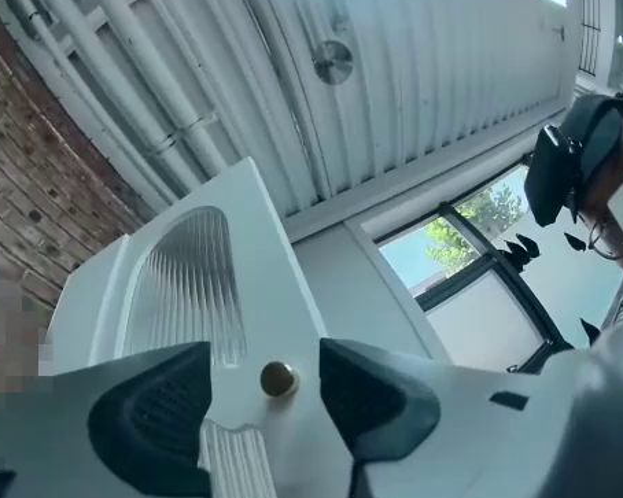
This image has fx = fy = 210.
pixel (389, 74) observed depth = 1.28 m
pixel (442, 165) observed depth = 1.83 m
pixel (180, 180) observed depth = 0.89 m
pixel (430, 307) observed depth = 1.58 m
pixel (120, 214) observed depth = 0.68 m
